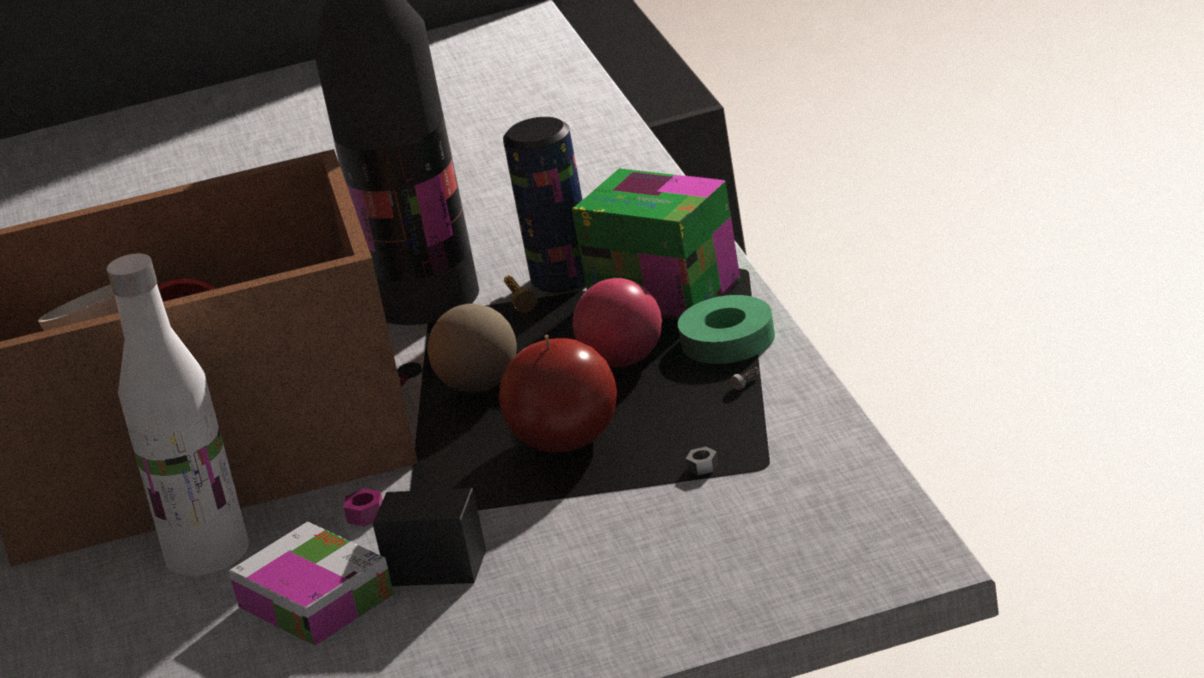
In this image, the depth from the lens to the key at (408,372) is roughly 2.2 meters.
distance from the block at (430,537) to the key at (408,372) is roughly 0.3 meters
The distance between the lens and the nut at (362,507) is 2.0 meters.
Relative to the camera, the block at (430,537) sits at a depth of 1.9 meters.
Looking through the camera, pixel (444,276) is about 2.2 meters away.
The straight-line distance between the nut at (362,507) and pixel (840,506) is 0.3 meters.
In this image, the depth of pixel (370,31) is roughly 2.1 meters.
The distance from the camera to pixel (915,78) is 4.5 meters.
